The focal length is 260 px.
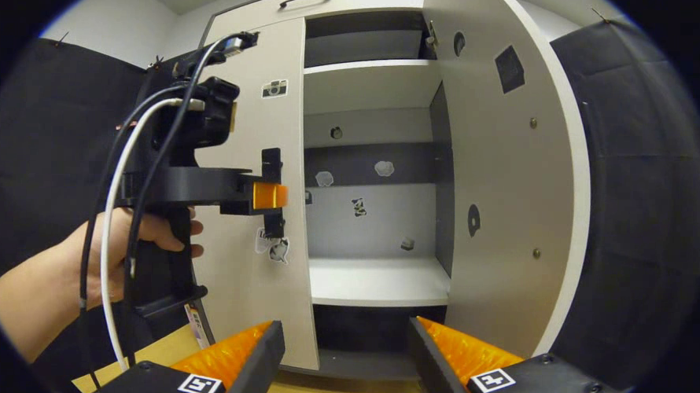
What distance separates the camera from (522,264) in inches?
5.98

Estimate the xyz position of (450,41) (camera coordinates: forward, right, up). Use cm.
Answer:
(26.2, 13.7, 24.2)

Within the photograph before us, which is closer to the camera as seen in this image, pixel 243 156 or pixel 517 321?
pixel 517 321

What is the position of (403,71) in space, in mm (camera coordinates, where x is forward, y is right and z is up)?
(412, 102, 268)

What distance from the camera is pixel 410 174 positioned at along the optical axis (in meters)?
0.632

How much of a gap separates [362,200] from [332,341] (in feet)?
1.354

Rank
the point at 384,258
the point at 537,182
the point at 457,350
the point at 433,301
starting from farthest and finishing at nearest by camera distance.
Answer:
1. the point at 384,258
2. the point at 433,301
3. the point at 537,182
4. the point at 457,350

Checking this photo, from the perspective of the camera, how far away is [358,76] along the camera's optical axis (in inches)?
17.22

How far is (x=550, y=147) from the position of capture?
4.50 inches

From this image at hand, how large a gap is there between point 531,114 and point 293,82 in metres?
0.341

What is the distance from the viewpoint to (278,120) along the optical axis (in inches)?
14.20

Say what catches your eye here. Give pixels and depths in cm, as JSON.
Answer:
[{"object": "handle", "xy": [271, 166], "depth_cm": 32.6}, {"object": "white shelves", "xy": [380, 280], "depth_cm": 47.1}]

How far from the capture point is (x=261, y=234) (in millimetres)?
373

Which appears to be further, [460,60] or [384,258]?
[384,258]

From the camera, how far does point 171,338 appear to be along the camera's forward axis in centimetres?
52.7

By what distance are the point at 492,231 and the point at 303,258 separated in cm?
26.9

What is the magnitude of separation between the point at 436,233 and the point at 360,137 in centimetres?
34.7

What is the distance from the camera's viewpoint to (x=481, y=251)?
0.244m
